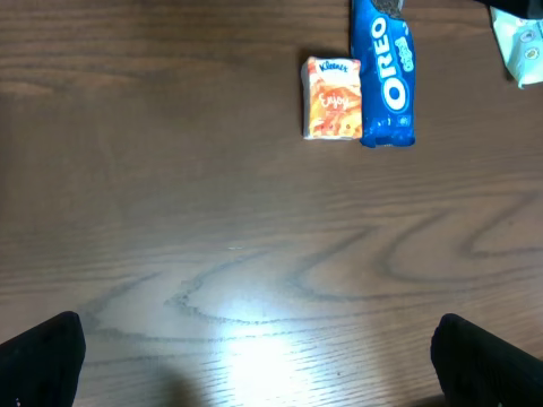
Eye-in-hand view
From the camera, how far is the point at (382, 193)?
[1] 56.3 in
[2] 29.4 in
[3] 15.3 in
[3]
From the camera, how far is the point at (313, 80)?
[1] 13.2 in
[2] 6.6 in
[1]
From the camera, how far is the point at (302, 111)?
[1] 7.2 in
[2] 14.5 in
[2]
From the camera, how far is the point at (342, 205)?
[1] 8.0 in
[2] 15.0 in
[2]
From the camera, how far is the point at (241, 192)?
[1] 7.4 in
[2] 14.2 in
[2]
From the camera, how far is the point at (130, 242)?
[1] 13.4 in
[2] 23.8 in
[1]
